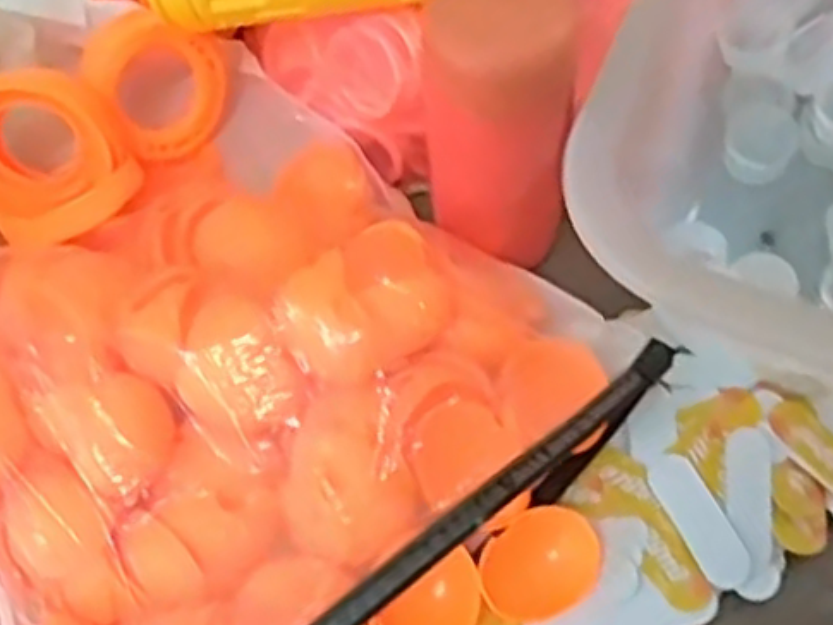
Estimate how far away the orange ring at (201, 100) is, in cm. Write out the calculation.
Opposite edges: (148, 11), (148, 162)
True size: about 6.1 cm
Size in the image = 162 - 11 = 151 px
Focal length: about 1040 px
Distance from the camera = focal length * true size / size in the image = 1040 * 6.1 / 151 = 42.0 cm
